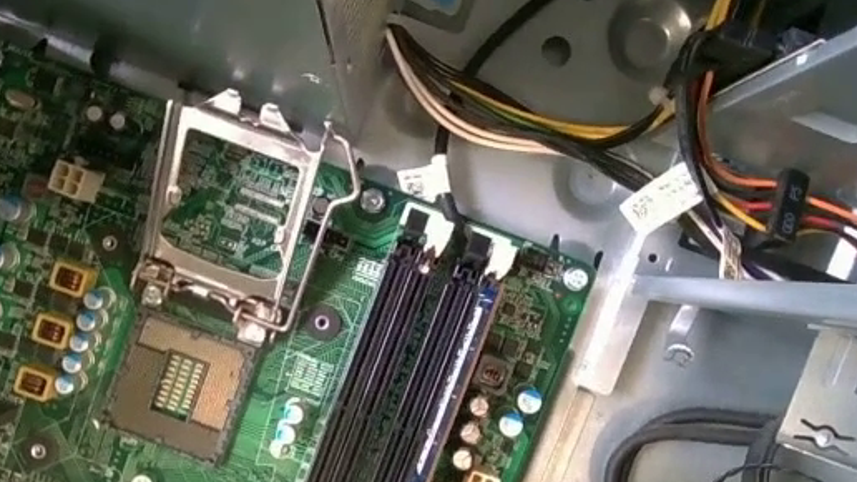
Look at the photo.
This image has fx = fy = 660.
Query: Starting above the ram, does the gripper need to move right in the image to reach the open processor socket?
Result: no
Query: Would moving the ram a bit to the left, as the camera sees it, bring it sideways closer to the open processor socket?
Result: yes
